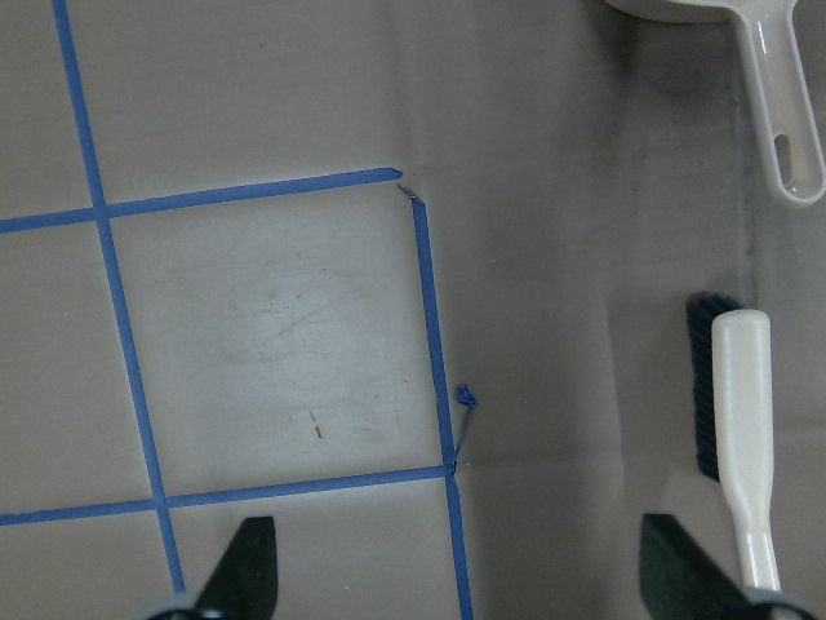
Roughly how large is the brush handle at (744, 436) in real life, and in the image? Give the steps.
Physical size ≈ 20.5 cm
Edges: (740, 310), (749, 585)
Size in pixels = √((749 - 740)² + (585 - 310)²) = 275 px
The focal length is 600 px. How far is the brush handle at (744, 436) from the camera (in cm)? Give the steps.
Depth = focal length × physical size / size in pixels = 600 × 20.5 / 275 = 44.7 cm
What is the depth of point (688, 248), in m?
0.46
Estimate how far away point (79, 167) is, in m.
0.45
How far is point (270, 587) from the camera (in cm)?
14.0
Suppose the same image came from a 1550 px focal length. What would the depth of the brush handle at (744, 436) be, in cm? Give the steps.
Depth = focal length × physical size / size in pixels = 1550 × 20.5 / 275 = 115.5 cm
